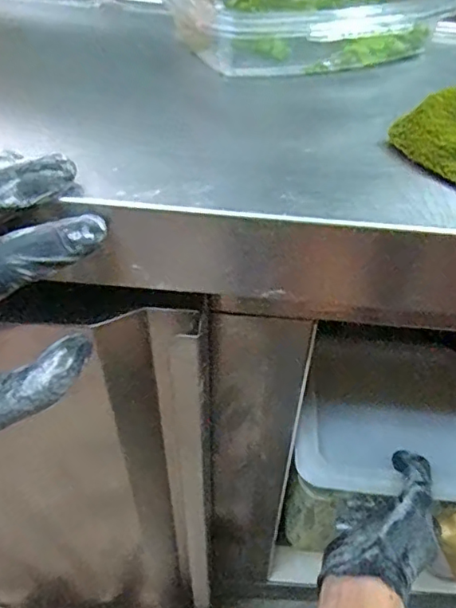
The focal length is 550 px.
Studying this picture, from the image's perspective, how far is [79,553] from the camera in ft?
2.25

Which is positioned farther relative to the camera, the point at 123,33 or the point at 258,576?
the point at 258,576

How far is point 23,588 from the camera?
2.198ft

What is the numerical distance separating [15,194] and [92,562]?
1.909 feet

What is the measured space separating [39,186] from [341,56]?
241mm

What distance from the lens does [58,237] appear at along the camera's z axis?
24.6 centimetres

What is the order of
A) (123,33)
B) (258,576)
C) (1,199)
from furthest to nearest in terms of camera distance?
(258,576) → (123,33) → (1,199)

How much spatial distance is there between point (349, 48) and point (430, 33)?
63mm

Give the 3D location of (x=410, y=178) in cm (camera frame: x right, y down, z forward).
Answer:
(9.6, -6.5, 28.6)

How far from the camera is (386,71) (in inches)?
14.80

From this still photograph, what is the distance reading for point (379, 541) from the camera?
393mm

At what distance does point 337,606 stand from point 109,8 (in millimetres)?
471

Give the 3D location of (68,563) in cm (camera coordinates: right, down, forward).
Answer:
(-19.7, 32.5, 68.2)

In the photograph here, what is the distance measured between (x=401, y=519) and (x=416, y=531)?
16mm

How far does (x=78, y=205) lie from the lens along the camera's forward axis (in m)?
0.25

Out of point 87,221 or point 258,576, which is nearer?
point 87,221

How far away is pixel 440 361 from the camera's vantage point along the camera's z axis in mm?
566

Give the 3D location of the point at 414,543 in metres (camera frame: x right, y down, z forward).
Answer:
(0.142, 0.183, 0.399)

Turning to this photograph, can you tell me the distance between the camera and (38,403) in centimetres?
26.9

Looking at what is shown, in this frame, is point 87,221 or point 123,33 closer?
point 87,221

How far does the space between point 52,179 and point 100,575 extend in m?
0.59

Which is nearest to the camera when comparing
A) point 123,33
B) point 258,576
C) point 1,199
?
point 1,199

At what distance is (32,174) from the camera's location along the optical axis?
0.798 feet
